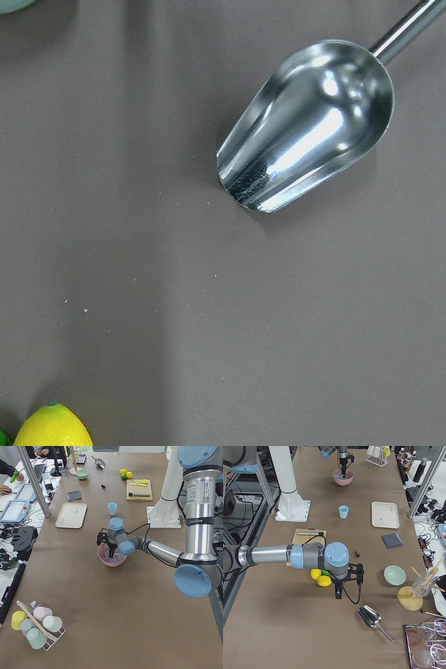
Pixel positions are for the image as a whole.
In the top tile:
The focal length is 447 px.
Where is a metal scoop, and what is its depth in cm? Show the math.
Position in the image: (306, 120)
Edges: (293, 54), (382, 134)
Apparent size = √((382 - 293)² + (134 - 54)²) = 120 px
True size ≈ 9.5 cm
Depth = focal length × true size / apparent size = 447 × 9.5 / 120 = 35.4 cm
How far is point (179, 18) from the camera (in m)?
0.40
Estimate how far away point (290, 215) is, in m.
0.39
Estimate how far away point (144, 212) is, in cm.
39.8
